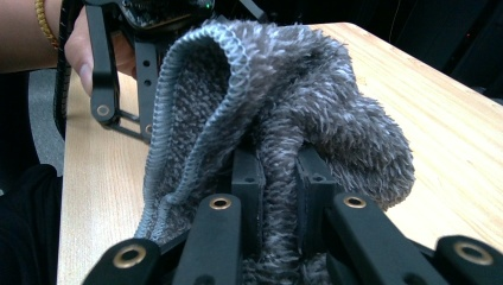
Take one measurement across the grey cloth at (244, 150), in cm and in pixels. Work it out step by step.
True size ≈ 10.0 cm
Edge pixels: (150, 137), (413, 174)
Apparent size = sqrt((413 - 150)^2 + (174 - 137)^2) = 266 px
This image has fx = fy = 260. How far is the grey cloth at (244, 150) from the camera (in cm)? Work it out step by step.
Distance = focal length * true size / apparent size = 260 * 10.0 / 266 = 9.8 cm
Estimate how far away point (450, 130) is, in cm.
34.7
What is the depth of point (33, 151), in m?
0.388
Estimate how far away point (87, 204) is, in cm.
21.8
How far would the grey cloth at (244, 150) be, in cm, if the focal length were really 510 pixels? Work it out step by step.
Distance = focal length * true size / apparent size = 510 * 10.0 / 266 = 19.2 cm
